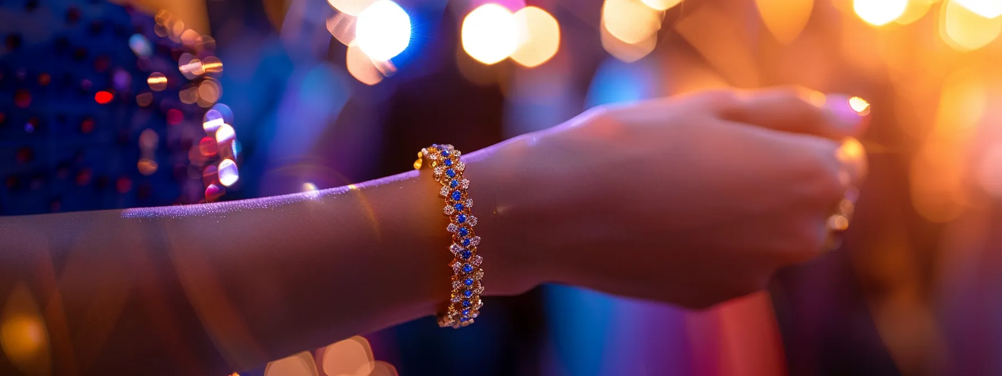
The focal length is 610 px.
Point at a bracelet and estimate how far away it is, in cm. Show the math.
Pixel: (460, 235)
Edge pixels: (444, 144), (470, 323)
Apparent size = √((470 − 444)² + (323 − 144)²) = 181 px
Real size ≈ 6.3 cm
Depth = focal length × real size ÷ apparent size = 610 × 6.3 ÷ 181 = 21.2 cm
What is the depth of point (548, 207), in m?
0.22
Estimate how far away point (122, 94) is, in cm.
25.7
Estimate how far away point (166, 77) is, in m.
0.27
